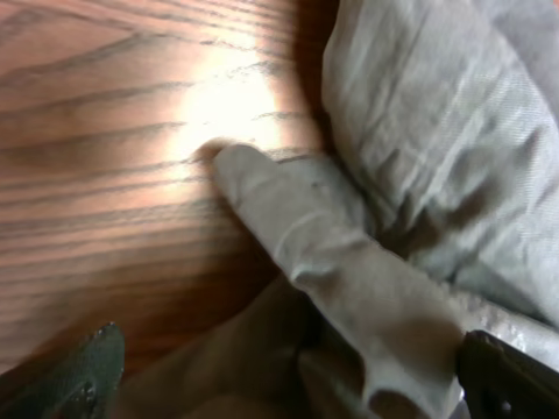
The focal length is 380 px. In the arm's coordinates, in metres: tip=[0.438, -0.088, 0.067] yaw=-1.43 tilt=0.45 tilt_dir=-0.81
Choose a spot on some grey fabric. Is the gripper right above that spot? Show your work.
Grey fabric: pixel (482, 226)
Going straight down, the gripper lands at: (227, 254)
Offset right in the image ≈ 0.081 m
Offset up in the image ≈ 0.020 m
Image right, in the arm's axes = (cos(yaw), sin(yaw)) = (cos(-1.43), sin(-1.43)) = (0.140, -0.990)
Image up, in the arm's axes = (-sin(yaw), cos(yaw)) = (0.990, 0.140)
Move = offset right × image right + offset up × image up = 0.081 × (0.140, -0.990) + 0.020 × (0.990, 0.140) = (0.031, -0.077) m
Target = tip + move = (0.438, -0.088) + (0.031, -0.077) = (0.469, -0.165) m
Distance to move = √(0.031² + (-0.077)²) = 0.083 m
Lined up (within 0.02 m)? 0.083 ≥ 0.02, so no
